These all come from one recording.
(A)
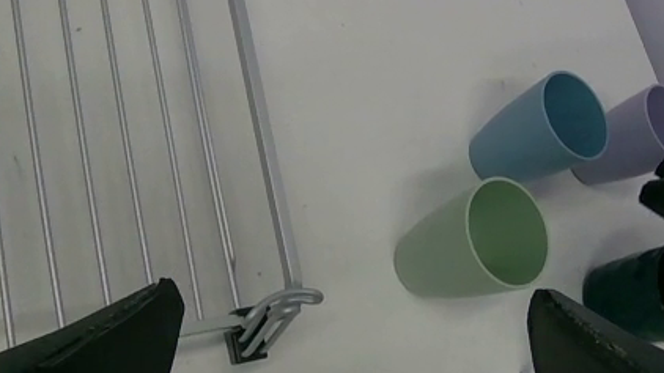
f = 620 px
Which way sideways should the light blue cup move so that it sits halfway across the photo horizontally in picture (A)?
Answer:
left
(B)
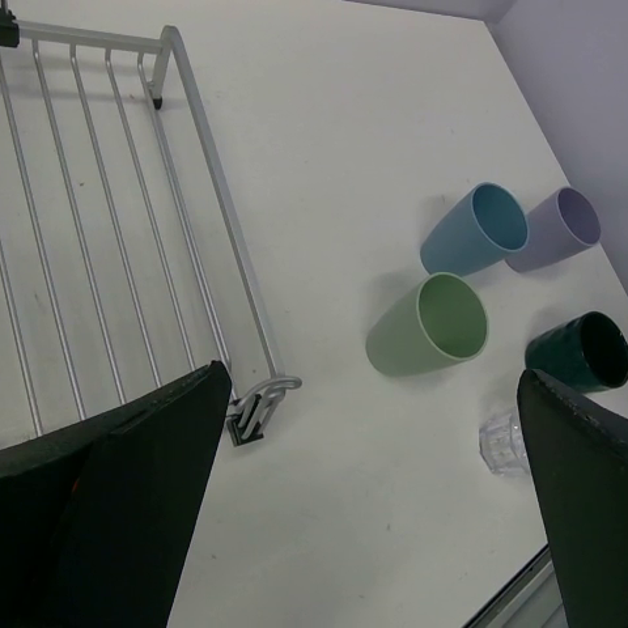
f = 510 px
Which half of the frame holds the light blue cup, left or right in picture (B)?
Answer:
right
